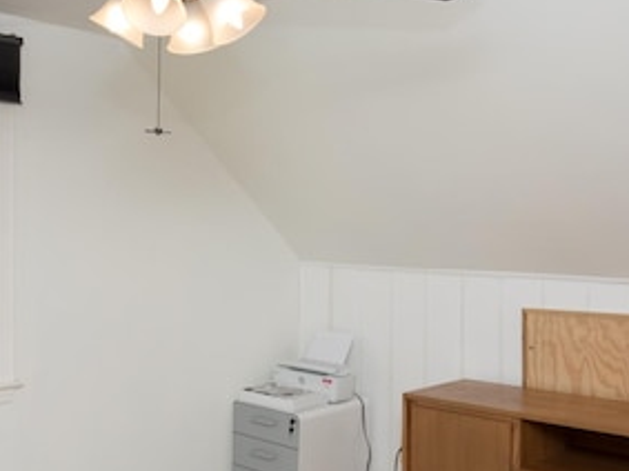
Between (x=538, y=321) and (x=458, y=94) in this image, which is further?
(x=538, y=321)

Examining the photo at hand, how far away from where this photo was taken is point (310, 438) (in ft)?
12.0

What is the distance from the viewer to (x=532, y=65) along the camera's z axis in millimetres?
2610

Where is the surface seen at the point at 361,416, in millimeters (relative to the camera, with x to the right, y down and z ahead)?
(226, 890, 3985)

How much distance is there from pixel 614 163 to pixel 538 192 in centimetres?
35

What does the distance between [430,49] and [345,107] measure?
1.68 ft

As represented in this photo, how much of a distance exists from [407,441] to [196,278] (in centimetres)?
125

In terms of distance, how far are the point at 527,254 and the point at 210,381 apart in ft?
5.20

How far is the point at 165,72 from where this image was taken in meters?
3.52

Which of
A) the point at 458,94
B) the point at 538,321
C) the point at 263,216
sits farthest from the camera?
the point at 263,216

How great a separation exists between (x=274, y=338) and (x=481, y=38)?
2.10 meters

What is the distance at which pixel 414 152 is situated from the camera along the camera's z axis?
10.5 ft

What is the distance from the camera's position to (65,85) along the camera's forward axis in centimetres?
327

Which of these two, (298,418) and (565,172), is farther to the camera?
(298,418)

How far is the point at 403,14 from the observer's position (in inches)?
106

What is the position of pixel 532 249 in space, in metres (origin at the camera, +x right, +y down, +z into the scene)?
(0.89, 0.06, 3.38)

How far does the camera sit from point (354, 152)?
11.1ft

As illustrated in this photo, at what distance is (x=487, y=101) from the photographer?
9.21ft

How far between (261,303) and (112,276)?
3.01 ft

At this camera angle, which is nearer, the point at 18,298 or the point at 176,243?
the point at 18,298

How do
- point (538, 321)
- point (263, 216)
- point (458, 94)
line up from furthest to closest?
point (263, 216)
point (538, 321)
point (458, 94)

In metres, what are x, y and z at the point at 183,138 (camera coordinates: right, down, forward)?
(-0.60, -0.44, 3.72)

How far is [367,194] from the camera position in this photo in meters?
3.58
